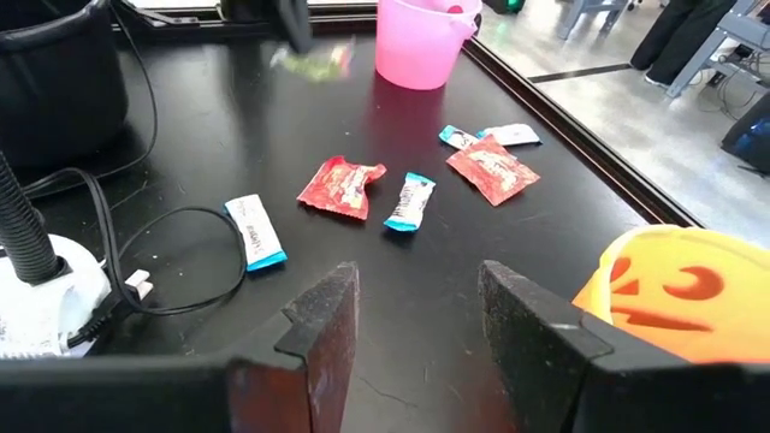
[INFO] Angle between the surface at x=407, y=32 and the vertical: 10°
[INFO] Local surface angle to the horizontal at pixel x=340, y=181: 10°
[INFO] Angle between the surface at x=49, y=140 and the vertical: 7°
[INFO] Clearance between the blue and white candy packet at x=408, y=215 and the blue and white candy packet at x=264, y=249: 0.098 metres
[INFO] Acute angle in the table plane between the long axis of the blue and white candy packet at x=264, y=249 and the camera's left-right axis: 60°
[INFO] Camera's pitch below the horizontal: 48°
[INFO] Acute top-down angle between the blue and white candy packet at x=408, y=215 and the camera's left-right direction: 72°
